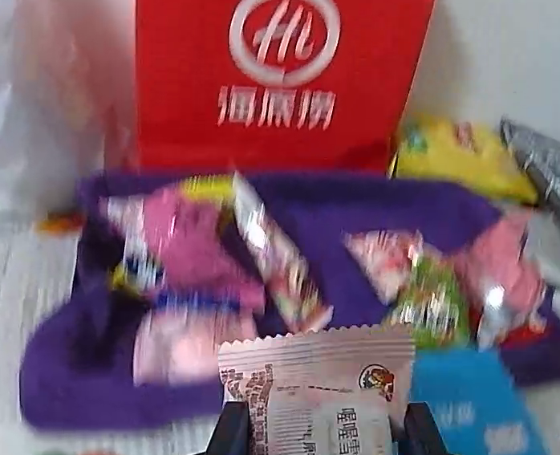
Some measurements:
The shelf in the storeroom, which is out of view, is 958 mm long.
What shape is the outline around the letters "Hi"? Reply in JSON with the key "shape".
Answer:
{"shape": "circle"}
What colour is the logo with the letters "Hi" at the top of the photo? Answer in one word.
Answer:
White
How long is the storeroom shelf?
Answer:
958 mm long
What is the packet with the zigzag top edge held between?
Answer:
It is held between the two dark gripper fingers at the bottom of the photo.
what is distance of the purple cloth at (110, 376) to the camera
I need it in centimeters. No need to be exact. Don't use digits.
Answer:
twenty-four centimetres
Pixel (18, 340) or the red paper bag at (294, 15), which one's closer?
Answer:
pixel (18, 340)
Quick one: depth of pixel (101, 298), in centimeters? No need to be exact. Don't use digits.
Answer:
twenty-eight centimetres
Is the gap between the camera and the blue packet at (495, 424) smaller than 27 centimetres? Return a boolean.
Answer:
true
